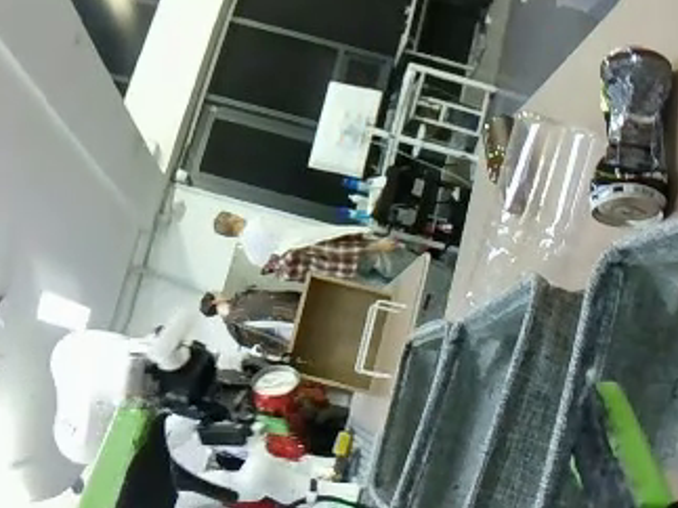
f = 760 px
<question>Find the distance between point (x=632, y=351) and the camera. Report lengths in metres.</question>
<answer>0.39m</answer>
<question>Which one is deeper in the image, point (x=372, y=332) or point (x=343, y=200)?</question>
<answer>point (x=343, y=200)</answer>
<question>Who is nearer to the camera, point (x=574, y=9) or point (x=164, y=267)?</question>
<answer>point (x=574, y=9)</answer>
